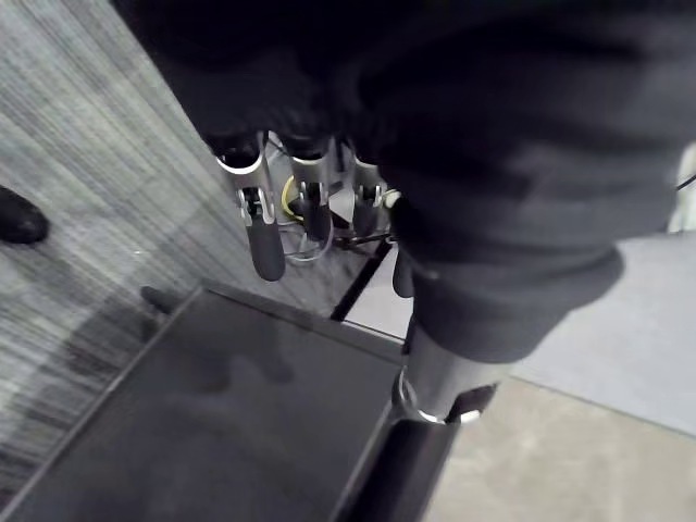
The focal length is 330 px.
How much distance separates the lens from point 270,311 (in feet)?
1.162

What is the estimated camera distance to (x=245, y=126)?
90 mm

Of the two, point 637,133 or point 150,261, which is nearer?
point 637,133

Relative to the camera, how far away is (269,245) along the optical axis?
15.5 cm

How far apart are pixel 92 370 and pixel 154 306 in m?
0.140

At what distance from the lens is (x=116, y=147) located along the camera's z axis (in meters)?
0.547

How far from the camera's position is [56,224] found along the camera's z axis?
1.673 ft

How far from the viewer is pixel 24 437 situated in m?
0.520

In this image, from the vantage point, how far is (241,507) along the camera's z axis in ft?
0.763

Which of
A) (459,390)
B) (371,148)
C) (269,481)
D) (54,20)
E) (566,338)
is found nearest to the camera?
(371,148)

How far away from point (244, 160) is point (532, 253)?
98 mm

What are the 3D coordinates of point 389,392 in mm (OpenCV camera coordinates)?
(23, 83, 232)

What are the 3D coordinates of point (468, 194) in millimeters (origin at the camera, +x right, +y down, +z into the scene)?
(22, -16, 67)

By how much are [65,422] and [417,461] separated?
651 mm

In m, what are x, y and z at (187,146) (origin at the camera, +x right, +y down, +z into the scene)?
(-0.318, -0.238, 0.622)

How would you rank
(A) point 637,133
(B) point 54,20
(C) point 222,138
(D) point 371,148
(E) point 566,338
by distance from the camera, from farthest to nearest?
(E) point 566,338 > (B) point 54,20 > (C) point 222,138 > (D) point 371,148 > (A) point 637,133

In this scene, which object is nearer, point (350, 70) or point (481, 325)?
point (350, 70)

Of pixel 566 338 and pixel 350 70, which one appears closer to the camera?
pixel 350 70

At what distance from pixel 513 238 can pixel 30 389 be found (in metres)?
0.729

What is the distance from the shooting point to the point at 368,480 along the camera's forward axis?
20.3 centimetres

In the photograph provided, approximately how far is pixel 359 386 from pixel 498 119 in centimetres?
22.1

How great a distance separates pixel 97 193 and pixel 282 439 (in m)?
0.533

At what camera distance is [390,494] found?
192mm
